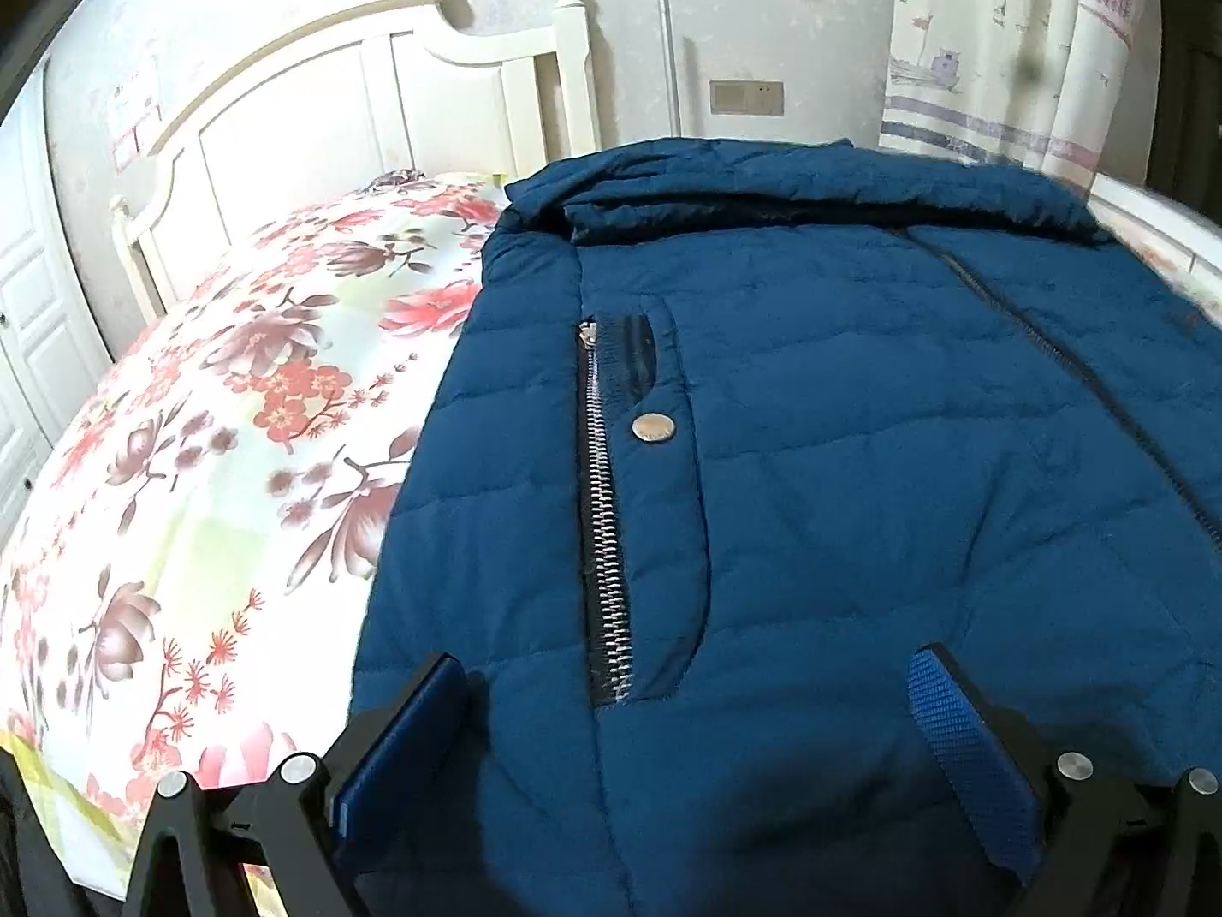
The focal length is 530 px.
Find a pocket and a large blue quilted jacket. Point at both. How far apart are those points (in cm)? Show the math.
Pocket: pixel (643, 536), depth ~ 14.5 cm
Large blue quilted jacket: pixel (948, 416), depth ~ 16.4 cm
Offset in the image plane ~ 10.9 cm
Depth offset = 16.4 - 14.5 = 1.9 cm
Distance = sqrt(offset in the image plane**2 + depth offset**2) = sqrt(10.9**2 + 1.9**2) = 11.1 cm
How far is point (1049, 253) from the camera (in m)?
0.277
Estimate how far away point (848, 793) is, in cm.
9.2
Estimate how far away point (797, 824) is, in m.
0.089
